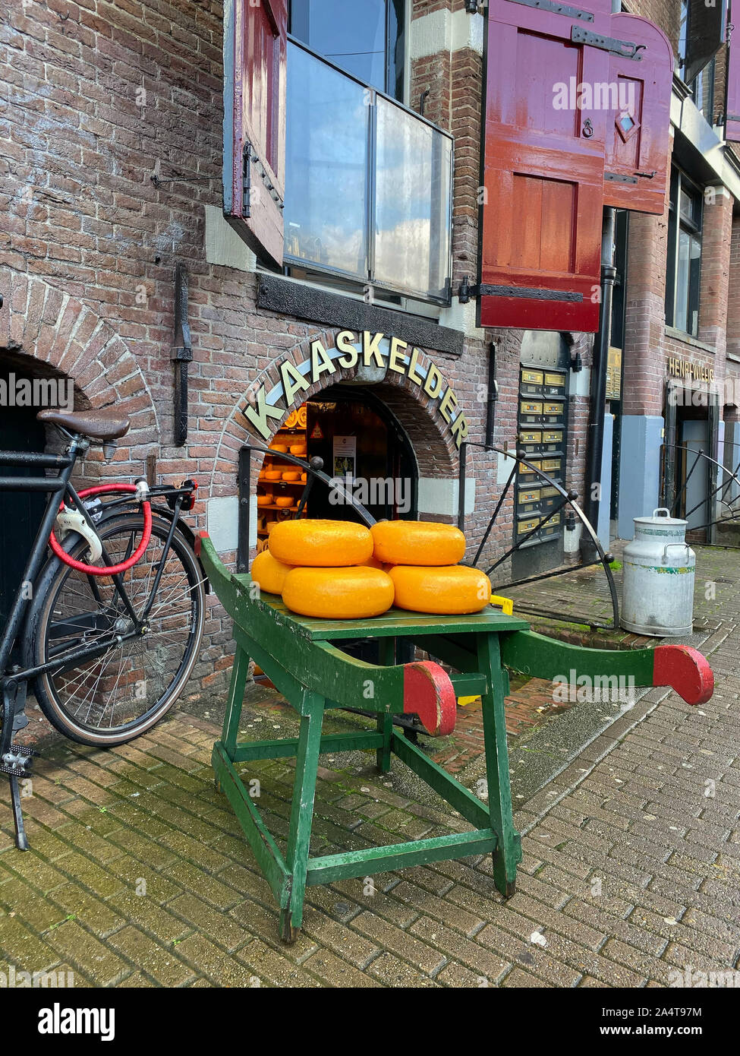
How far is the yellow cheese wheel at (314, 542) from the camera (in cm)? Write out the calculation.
Edges: (268, 542), (373, 544)
Actual span ≈ 35.4 cm
Span in the image = √((373 - 268)² + (544 - 542)²) = 105 px
Focal length ≈ 710 px
Depth = focal length · actual span / span in the image = 710 · 35.4 / 105 = 239.4 cm
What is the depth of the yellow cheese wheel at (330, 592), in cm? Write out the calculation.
Edges: (281, 595), (394, 591)
Actual span ≈ 35.8 cm
Span in the image = √((394 - 281)² + (595 - 591)²) = 113 px
Depth = focal length · actual span / span in the image = 710 · 35.8 / 113 = 224.9 cm
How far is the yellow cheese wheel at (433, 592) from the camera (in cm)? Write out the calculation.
Edges: (394, 591), (491, 589)
Actual span ≈ 32.2 cm
Span in the image = √((491 - 394)² + (591 - 589)²) = 97 px
Depth = focal length · actual span / span in the image = 710 · 32.2 / 97 = 235.7 cm
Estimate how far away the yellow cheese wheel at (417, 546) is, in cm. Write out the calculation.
Edges: (373, 541), (465, 544)
Actual span ≈ 31.9 cm
Span in the image = √((465 - 373)² + (544 - 541)²) = 92 px
Depth = focal length · actual span / span in the image = 710 · 31.9 / 92 = 246.2 cm
